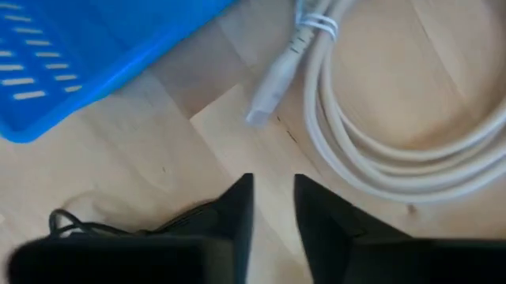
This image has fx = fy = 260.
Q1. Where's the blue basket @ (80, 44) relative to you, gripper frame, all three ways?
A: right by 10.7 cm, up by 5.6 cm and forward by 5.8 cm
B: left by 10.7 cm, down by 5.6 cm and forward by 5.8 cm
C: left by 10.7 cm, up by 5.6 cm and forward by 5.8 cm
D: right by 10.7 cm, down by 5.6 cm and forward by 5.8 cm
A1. C: left by 10.7 cm, up by 5.6 cm and forward by 5.8 cm

